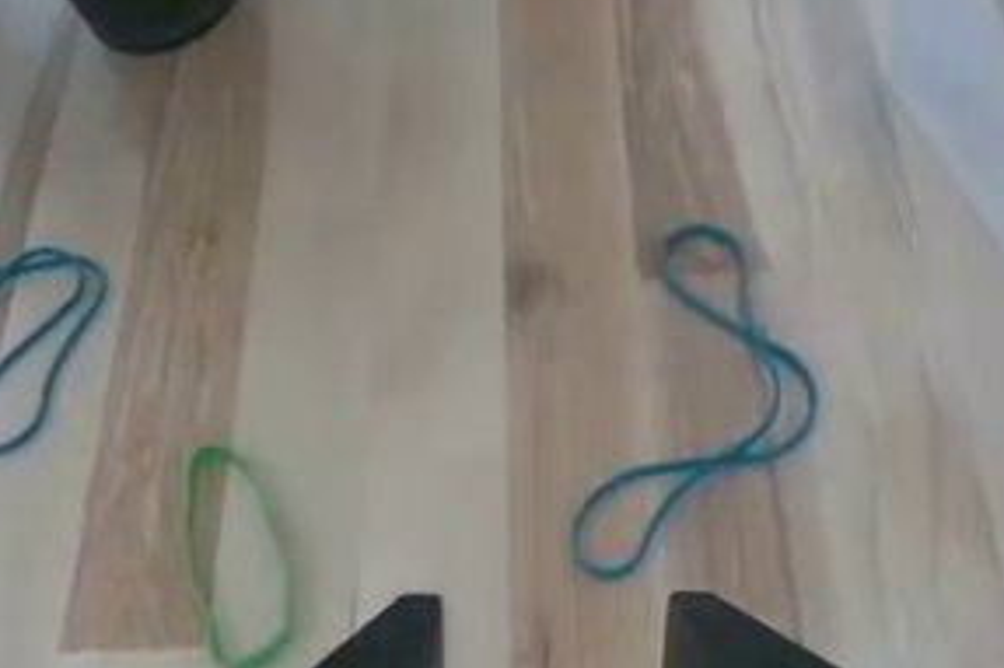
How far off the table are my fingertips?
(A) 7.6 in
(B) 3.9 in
(A) 7.6 in
